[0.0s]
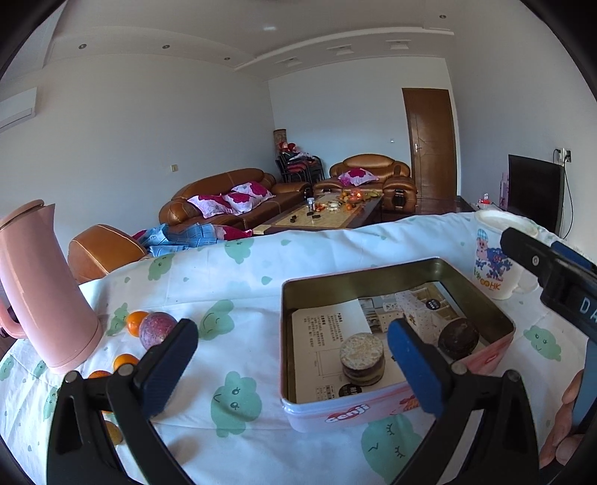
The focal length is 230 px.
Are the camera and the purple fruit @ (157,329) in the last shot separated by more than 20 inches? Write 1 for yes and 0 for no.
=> 0
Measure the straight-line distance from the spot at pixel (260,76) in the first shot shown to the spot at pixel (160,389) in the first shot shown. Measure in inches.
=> 198.5
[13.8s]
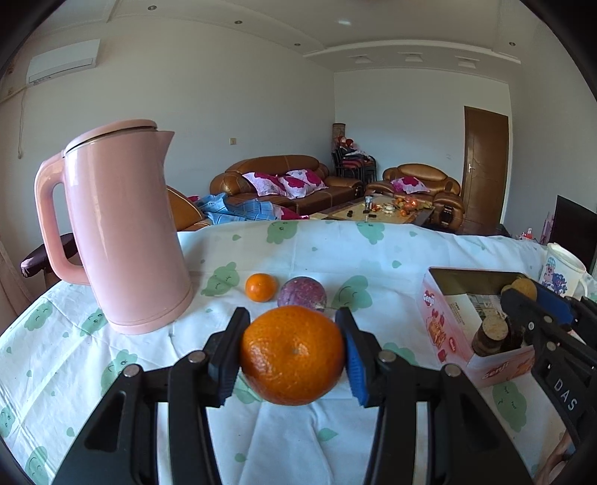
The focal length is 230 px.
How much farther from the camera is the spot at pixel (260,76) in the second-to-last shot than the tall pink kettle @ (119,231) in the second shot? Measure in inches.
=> 131.1
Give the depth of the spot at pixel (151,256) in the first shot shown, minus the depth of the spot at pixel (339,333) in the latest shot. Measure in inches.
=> 35.9
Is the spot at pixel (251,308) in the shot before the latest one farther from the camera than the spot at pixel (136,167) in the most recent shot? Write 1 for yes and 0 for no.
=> 1
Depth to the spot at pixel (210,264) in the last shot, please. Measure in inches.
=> 12.7
